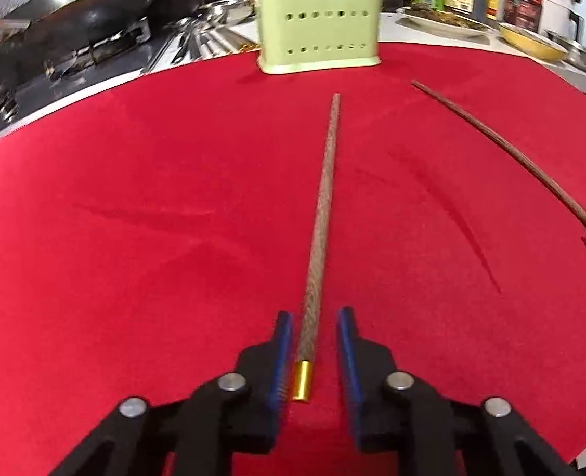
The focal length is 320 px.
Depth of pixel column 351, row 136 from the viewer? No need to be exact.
It's roughly 0.22 meters from the lens.

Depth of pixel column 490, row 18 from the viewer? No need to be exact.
It's roughly 0.63 meters from the lens.

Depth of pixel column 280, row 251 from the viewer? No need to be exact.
It's roughly 0.16 meters from the lens.

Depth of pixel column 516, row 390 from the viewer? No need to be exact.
It's roughly 0.10 meters from the lens.

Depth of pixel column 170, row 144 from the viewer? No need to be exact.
It's roughly 0.24 meters from the lens.

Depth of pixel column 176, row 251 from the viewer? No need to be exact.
It's roughly 0.16 meters from the lens.

